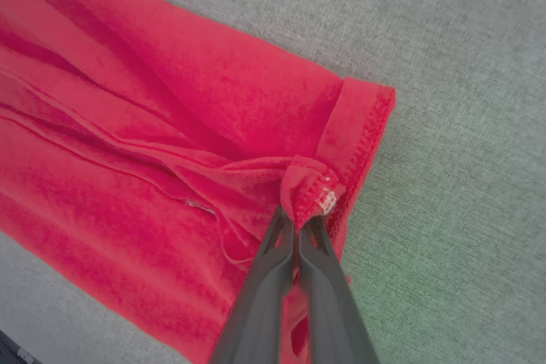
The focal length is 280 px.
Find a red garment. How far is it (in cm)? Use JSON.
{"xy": [129, 127], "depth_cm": 11.5}
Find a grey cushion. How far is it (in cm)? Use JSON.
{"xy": [503, 258], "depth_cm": 11.0}
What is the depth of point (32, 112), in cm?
12.8
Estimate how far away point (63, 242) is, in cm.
13.3
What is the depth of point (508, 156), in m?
0.108
